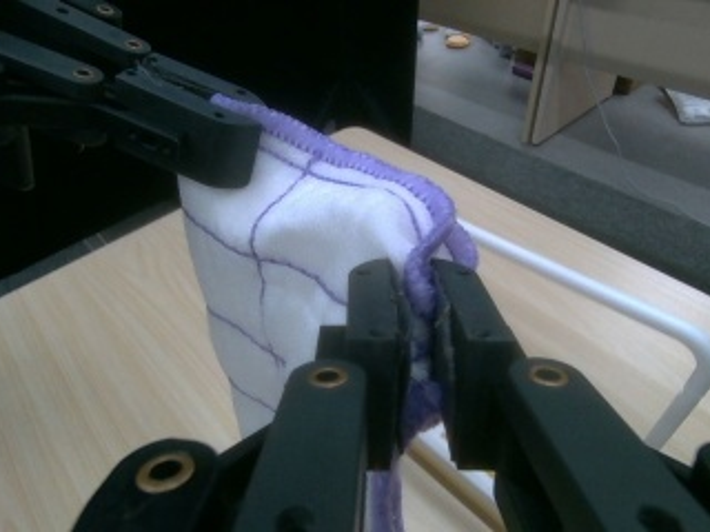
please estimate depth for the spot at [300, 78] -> ~143.9 centimetres
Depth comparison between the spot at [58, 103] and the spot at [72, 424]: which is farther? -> The spot at [72, 424]
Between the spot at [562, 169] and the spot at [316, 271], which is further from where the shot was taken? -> The spot at [562, 169]
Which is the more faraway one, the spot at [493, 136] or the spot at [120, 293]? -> The spot at [493, 136]
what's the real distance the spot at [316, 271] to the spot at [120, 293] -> ~42.8 centimetres
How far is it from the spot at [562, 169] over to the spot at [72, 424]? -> ~162.2 centimetres
